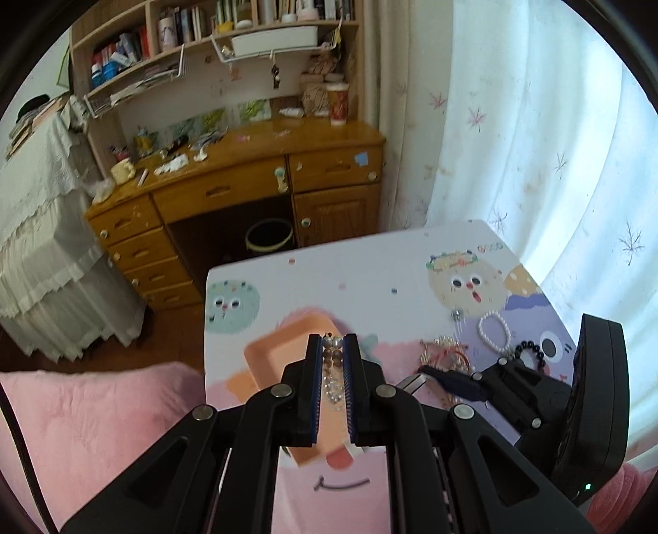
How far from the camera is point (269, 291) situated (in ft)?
1.447

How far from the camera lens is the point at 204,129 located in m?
1.004

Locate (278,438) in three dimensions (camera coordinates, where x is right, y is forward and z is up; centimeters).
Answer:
(-1.4, 6.3, -4.7)

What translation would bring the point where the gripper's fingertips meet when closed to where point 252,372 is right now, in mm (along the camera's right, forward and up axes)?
(-96, 169, -85)

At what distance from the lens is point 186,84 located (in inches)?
31.06

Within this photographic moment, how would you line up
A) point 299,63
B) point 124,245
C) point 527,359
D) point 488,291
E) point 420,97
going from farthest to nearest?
1. point 299,63
2. point 124,245
3. point 420,97
4. point 488,291
5. point 527,359

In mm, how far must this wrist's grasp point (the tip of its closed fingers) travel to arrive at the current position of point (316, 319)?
228

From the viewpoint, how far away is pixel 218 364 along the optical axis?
352 millimetres

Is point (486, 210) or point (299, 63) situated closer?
point (486, 210)

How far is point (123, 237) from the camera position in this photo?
2.479 feet

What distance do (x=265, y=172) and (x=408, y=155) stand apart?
46.0cm

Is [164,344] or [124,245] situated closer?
[124,245]

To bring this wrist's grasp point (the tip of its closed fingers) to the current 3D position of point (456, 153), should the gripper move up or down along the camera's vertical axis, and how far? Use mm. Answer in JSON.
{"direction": "up", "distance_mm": 333}

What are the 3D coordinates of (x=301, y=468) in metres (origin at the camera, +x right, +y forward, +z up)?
(-0.033, 0.254, -0.242)

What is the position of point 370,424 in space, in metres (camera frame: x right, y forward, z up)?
(0.013, 0.065, -0.043)

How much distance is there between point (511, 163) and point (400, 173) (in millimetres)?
411

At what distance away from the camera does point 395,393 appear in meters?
0.073

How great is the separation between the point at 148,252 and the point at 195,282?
0.906ft

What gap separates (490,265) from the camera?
0.461m

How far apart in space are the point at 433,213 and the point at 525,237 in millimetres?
271

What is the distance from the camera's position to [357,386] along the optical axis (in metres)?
0.078

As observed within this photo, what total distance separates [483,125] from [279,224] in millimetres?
1026

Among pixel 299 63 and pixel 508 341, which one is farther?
pixel 299 63

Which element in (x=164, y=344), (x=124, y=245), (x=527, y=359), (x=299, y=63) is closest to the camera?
(x=527, y=359)

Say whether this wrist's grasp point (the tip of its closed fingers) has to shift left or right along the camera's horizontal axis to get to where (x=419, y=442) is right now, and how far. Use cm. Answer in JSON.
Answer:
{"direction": "right", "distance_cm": 2.3}

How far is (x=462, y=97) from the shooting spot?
1.278 ft

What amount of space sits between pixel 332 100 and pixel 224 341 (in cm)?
91.7
